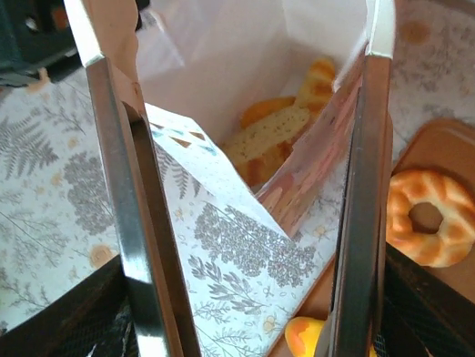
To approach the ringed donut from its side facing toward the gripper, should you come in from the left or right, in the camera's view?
left
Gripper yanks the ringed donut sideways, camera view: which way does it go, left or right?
left
